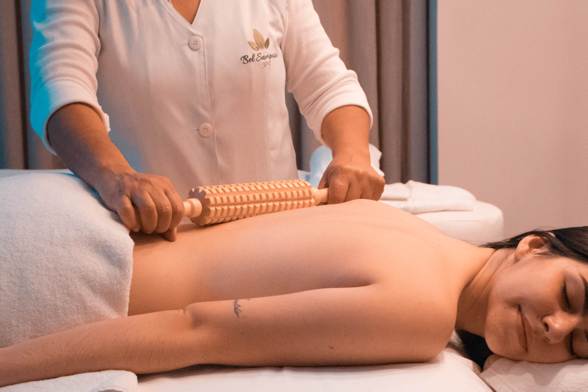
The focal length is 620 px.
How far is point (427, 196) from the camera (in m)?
2.076
